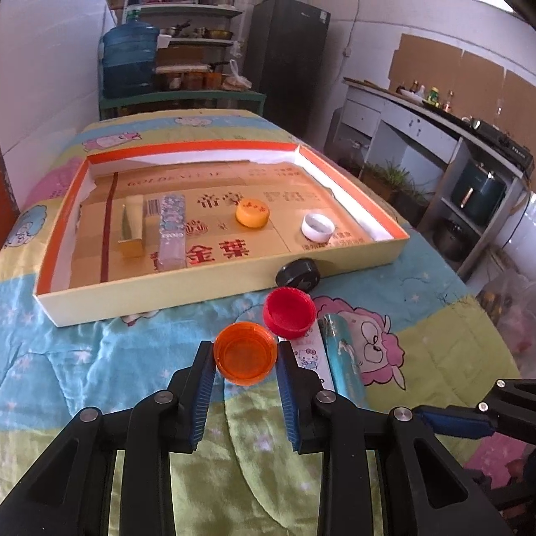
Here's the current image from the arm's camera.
* **width of the orange cap at (243, 349) in scene:** 0.030 m
* **spatial distance the orange cap at (243, 349) to the red cap at (289, 309):** 0.039 m
* **lens-to-red cap at (289, 309) distance:** 0.145 m
